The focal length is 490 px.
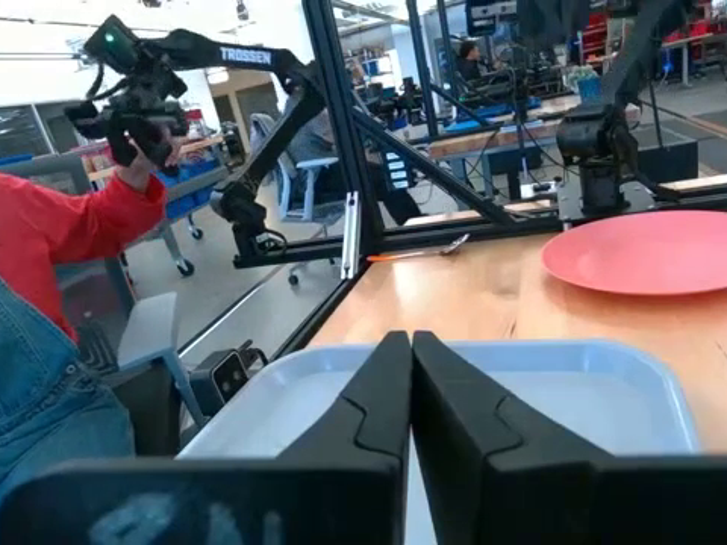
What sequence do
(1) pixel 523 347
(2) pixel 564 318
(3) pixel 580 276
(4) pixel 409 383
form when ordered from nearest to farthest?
(4) pixel 409 383 < (1) pixel 523 347 < (2) pixel 564 318 < (3) pixel 580 276

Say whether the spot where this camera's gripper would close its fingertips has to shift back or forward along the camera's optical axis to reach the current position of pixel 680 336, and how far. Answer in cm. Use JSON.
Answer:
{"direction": "forward", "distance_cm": 29.5}

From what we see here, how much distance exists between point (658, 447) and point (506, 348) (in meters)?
0.14

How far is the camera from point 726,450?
0.29 meters

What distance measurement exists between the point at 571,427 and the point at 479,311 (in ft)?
0.72

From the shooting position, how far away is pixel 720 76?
15.010 ft

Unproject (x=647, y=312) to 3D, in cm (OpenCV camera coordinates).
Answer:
(26.7, 3.8, 45.4)

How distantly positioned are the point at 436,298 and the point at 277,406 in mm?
238

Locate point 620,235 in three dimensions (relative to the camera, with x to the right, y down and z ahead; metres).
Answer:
(0.329, -0.048, 0.620)

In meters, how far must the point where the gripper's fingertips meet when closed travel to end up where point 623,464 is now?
0.07

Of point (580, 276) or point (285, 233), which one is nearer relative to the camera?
point (580, 276)

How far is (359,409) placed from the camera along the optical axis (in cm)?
6.9

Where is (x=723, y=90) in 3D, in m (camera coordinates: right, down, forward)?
(3.448, -1.750, 4.599)

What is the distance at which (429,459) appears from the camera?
0.284ft

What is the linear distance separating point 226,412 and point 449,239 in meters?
0.47

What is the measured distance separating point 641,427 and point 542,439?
307mm

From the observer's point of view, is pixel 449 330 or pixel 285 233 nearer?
pixel 449 330

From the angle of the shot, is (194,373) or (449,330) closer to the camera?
(194,373)

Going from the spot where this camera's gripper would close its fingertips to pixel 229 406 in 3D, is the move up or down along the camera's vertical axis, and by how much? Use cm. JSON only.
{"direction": "down", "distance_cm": 9.9}

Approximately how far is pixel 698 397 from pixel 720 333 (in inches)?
3.63

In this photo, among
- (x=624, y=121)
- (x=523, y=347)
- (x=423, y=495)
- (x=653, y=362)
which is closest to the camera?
(x=423, y=495)

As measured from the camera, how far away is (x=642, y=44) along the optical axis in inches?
25.37

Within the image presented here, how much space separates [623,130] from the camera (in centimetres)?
65.4

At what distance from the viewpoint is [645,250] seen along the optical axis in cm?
58.4

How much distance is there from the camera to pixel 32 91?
4.25 m

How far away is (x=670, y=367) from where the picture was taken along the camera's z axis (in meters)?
0.37

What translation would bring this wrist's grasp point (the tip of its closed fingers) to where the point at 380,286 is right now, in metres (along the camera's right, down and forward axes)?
(0.012, 0.001, 0.560)
